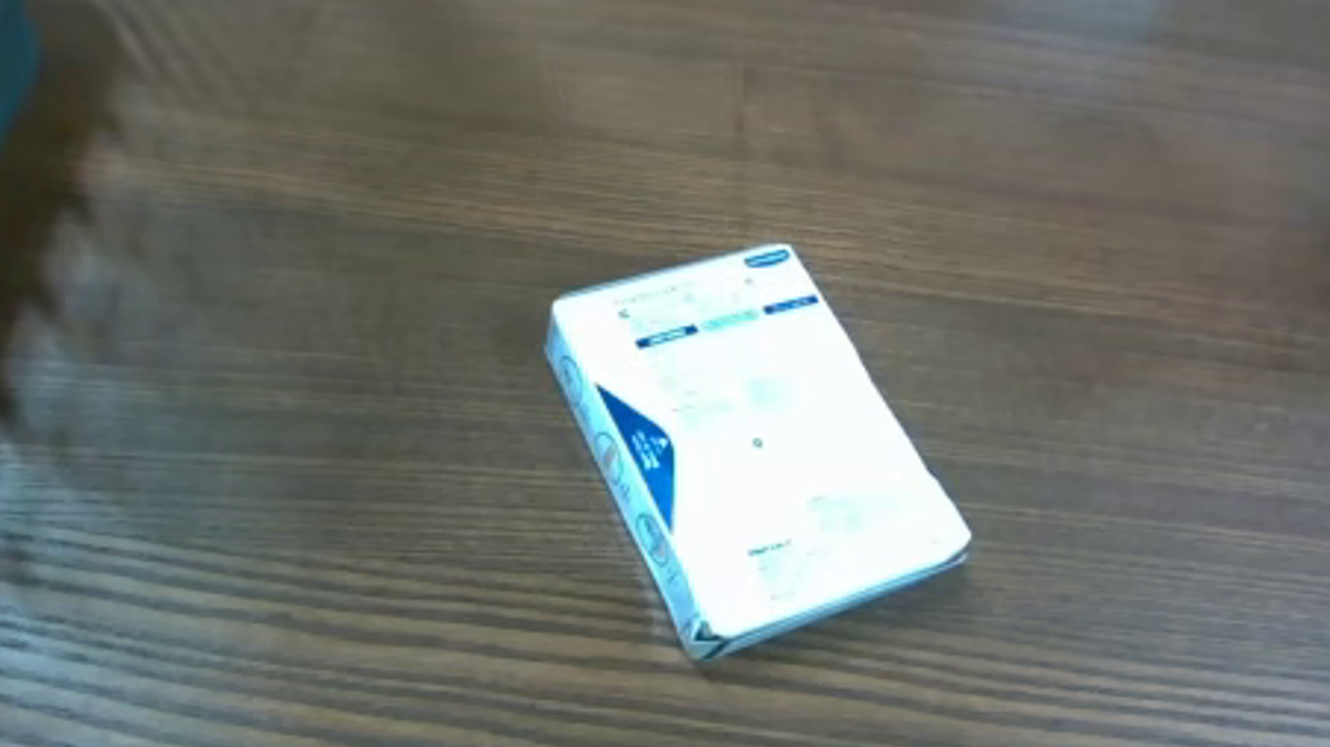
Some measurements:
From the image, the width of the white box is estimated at eighty millimetres.
